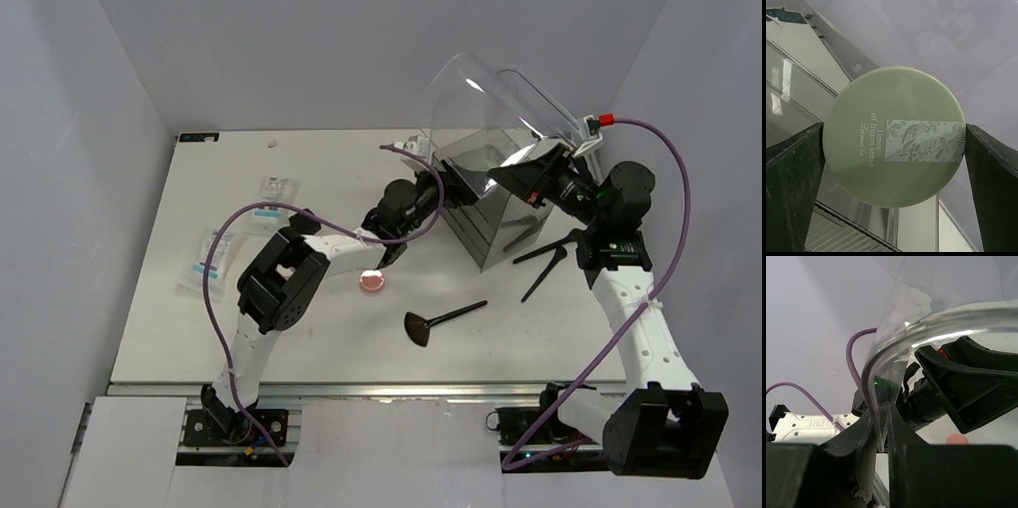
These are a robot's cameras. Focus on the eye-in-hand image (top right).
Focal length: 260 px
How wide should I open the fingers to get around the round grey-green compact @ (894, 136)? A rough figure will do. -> About 7 centimeters
